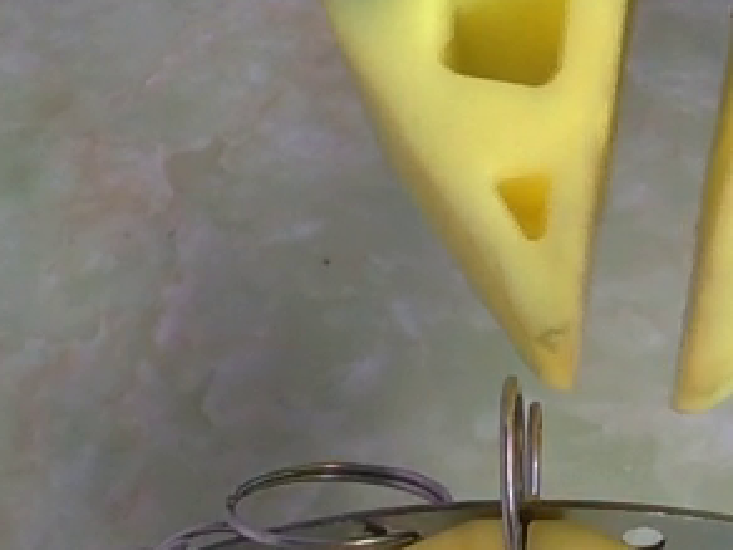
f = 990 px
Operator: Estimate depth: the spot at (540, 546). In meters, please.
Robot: Approximately 0.085 meters.
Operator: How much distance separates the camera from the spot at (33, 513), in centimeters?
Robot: Approximately 32.5 centimeters.
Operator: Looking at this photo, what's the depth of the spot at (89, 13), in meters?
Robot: Approximately 0.619 meters.
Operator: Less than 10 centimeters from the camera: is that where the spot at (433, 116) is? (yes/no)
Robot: Yes.
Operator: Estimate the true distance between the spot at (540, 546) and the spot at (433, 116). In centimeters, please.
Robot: Approximately 3.8 centimeters.
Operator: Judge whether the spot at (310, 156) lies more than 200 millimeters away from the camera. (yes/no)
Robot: Yes.
